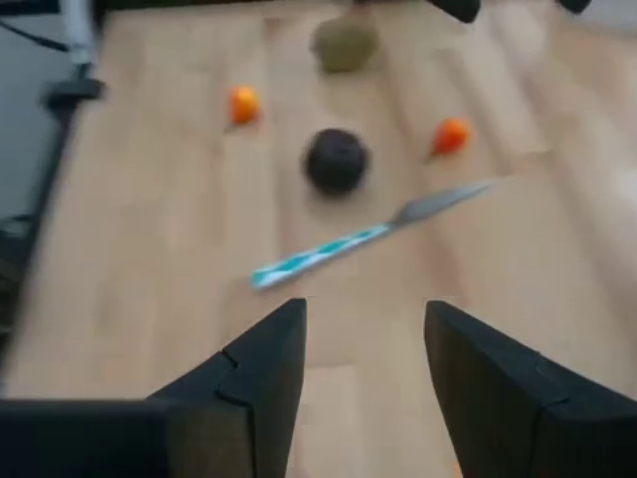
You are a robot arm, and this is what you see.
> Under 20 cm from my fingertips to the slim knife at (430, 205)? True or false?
false
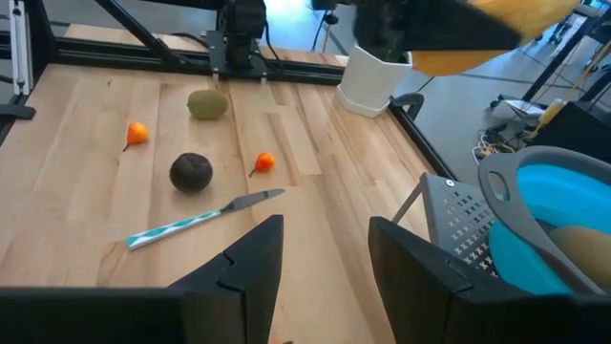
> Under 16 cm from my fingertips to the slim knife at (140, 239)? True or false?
false
